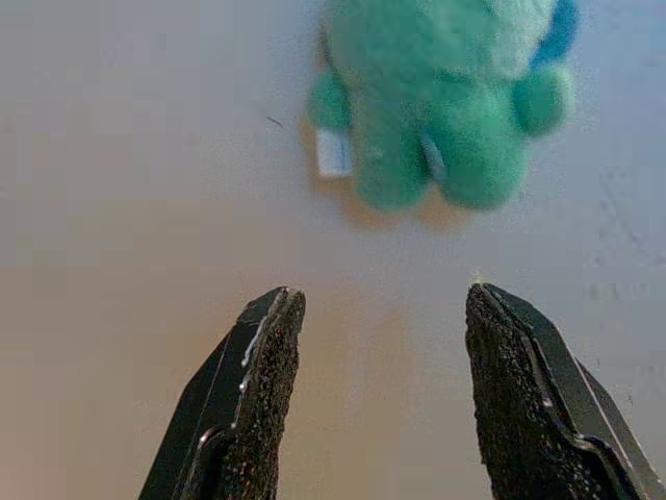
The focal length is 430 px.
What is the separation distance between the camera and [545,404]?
0.069 metres

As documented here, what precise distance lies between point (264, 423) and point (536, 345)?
0.172ft

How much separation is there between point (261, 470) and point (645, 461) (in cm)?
6.0

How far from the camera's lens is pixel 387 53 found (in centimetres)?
13.8

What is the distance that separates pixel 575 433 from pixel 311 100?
15.1 cm

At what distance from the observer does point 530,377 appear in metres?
0.075

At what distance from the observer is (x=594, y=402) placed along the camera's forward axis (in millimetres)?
68

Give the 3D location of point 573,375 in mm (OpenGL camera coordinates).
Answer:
(41, -21, -72)

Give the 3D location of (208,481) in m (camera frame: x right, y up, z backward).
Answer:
(-0.018, -0.034, -0.064)

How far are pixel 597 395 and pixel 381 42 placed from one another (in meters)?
0.116

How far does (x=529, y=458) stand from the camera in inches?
2.89

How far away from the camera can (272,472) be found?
0.086 m

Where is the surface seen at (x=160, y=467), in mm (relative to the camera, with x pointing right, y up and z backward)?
(-26, -33, -65)

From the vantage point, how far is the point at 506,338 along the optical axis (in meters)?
0.085

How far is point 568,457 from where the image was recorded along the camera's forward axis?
6.5 cm

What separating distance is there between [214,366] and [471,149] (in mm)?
111

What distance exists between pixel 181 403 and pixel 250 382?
12 mm

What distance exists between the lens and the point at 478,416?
0.095 m
